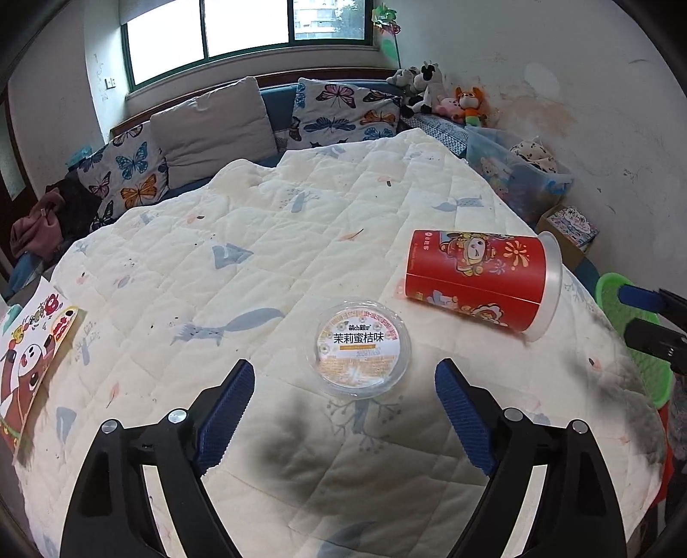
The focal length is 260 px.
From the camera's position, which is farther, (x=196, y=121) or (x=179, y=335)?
(x=196, y=121)

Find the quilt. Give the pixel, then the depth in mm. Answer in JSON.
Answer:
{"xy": [266, 240], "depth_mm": 275}

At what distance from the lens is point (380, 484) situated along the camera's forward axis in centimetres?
13.2

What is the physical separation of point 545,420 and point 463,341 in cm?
10.2

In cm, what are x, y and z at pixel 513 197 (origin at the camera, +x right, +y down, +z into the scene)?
(63.6, -35.4, 78.9)

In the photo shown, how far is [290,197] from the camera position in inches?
12.97

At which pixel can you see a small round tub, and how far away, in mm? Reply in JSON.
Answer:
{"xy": [363, 350], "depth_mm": 167}

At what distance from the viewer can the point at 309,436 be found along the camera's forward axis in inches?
6.02

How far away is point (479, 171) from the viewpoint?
901mm

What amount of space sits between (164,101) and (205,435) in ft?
7.586

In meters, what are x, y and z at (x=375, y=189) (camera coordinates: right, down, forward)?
(0.044, -0.139, 0.339)

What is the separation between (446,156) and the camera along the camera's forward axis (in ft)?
1.314

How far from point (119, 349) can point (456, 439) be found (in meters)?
0.304

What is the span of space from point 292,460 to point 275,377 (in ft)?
0.202

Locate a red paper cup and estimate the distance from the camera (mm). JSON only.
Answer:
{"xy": [478, 281], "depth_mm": 167}

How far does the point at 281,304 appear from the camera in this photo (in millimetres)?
221

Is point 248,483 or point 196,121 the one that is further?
point 196,121

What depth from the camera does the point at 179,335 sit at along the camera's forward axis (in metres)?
0.201

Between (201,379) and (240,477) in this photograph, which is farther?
(201,379)

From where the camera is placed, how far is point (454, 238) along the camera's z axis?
181mm
